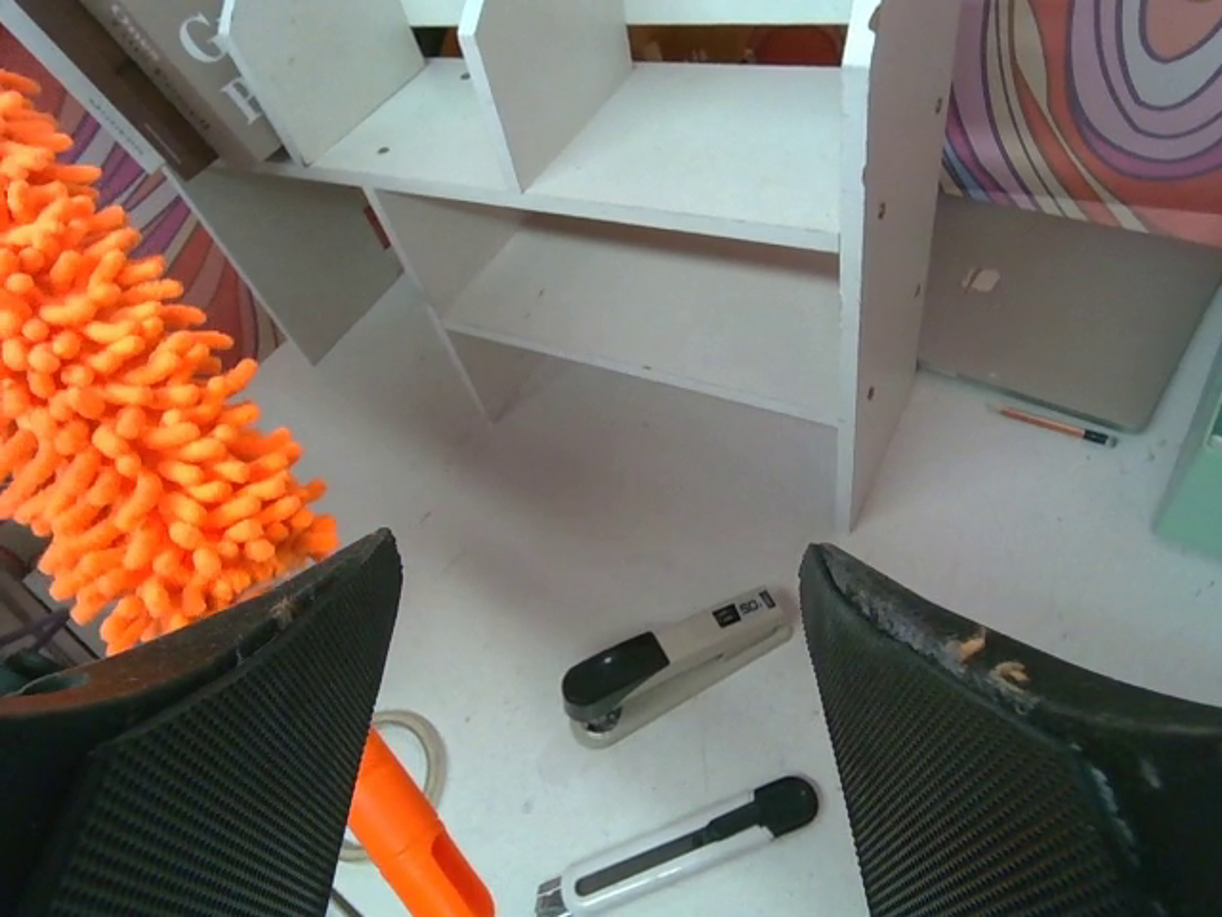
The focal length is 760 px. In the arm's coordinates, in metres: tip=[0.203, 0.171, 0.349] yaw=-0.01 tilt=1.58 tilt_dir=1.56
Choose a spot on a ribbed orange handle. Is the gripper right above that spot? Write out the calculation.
Ribbed orange handle: pixel (396, 826)
Where the gripper would land: (749, 903)
Gap right in the image: about -0.096 m
Gap up in the image: about -0.015 m (measured in the arm's xy plane; from this camera angle, the point appears above the landing spot)
Image right, in the arm's axes = (cos(yaw), sin(yaw)) = (cos(-0.01), sin(-0.01)) = (1.000, -0.010)
Image up, in the arm's axes = (-sin(yaw), cos(yaw)) = (0.010, 1.000)
Move = gap right * image right + gap up * image up = -0.096 * (1.000, -0.010) + (-0.015) * (0.010, 1.000) = (-0.096, -0.014) m
Goal = tip + move = (0.203, 0.171) + (-0.096, -0.014) = (0.107, 0.157) m
Length of the move = sqrt((-0.096)^2 + (-0.014)^2) = 0.097 m
Lined up (within 0.02 m)? 0.097 >= 0.02, so no
